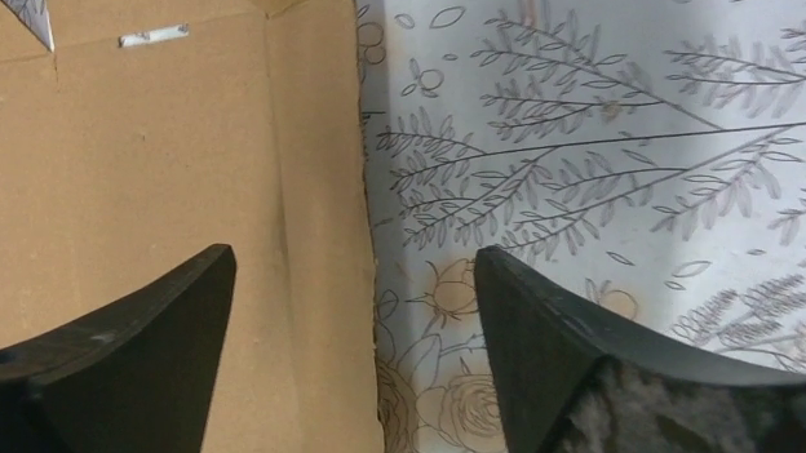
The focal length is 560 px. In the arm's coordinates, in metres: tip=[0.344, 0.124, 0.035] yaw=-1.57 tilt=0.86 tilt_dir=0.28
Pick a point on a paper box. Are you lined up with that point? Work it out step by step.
Paper box: pixel (26, 171)
Where the gripper would land if lowered vertically: (384, 243)
Offset right in the picture ~ -0.146 m
Offset up in the picture ~ 0.023 m
Picture right, in the arm's axes = (cos(yaw), sin(yaw)) = (cos(-1.57), sin(-1.57)) = (0.001, -1.000)
Picture up, in the arm's axes = (-sin(yaw), cos(yaw)) = (1.000, 0.001)
Move = offset right * picture right + offset up * picture up = -0.146 * (0.001, -1.000) + 0.023 * (1.000, 0.001) = (0.023, 0.146) m
Goal = tip + move = (0.344, 0.124) + (0.023, 0.146) = (0.367, 0.270) m
Length of the move = sqrt(0.023**2 + 0.146**2) = 0.148 m
Lined up (within 0.02 m)? 0.148 >= 0.02, so no
